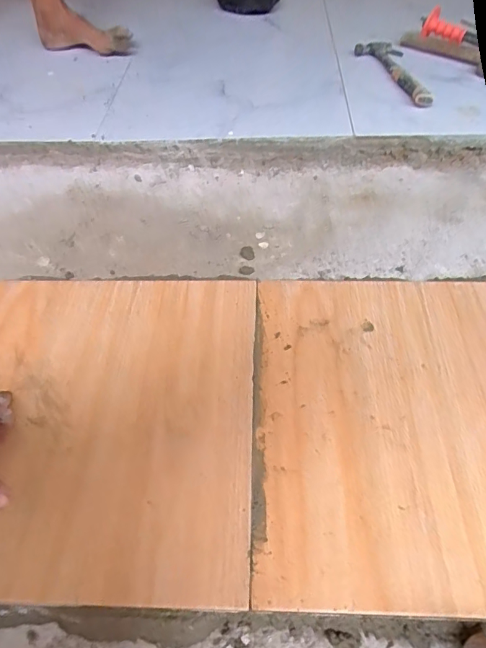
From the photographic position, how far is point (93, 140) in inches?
34.62

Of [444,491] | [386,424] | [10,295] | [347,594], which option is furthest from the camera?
[10,295]

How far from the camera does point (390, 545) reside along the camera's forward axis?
0.417m

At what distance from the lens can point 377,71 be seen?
0.977 metres

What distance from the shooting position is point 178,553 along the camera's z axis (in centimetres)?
41.7

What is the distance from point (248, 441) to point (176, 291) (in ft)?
0.818

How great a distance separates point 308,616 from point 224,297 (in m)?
0.378

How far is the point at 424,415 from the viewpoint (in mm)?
494

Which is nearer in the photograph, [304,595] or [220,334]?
[304,595]

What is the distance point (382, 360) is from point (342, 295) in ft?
0.361

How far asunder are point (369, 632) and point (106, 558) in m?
0.253

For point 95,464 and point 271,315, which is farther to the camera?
point 271,315

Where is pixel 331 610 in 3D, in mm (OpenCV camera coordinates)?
(78, 252, 383)

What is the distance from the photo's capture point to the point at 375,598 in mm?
389

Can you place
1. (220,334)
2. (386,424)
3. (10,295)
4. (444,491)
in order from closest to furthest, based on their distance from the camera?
(444,491), (386,424), (220,334), (10,295)

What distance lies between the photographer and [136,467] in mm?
472

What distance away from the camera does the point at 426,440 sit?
0.476 m

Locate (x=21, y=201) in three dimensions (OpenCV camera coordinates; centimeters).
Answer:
(-41.7, -23.0, 81.8)

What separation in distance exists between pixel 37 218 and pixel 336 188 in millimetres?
554

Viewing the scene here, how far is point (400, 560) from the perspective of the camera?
0.408m

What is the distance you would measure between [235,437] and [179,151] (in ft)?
2.019

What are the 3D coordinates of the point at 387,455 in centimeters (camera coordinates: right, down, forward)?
(15.6, 14.2, 46.9)

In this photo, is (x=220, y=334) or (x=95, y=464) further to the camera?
(x=220, y=334)
